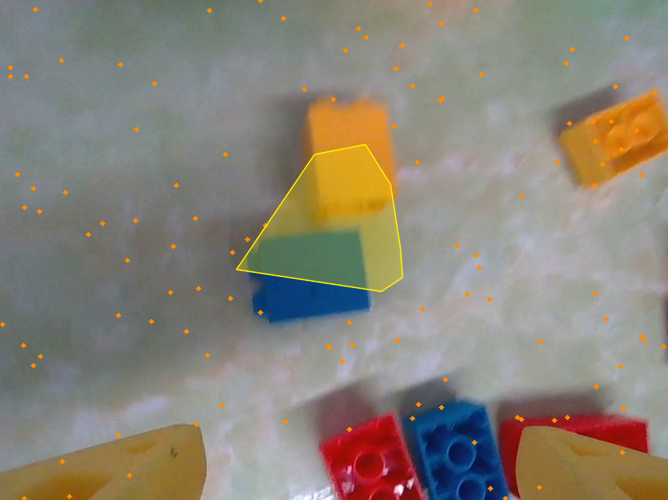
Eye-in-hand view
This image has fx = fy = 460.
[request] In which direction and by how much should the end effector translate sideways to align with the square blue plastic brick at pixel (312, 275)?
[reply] Left 0.02 meters
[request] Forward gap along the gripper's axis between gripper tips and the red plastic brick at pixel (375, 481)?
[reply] 0.05 meters
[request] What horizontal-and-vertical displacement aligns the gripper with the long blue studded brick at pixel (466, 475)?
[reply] Right 0.04 meters; down 0.09 meters
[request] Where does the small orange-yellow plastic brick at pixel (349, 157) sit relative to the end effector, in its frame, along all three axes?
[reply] Left 0.01 meters; up 0.03 meters; forward 0.11 meters
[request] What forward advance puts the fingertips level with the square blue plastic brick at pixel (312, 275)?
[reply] 0.08 meters
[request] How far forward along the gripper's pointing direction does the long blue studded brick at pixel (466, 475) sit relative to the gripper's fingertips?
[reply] 0.06 meters
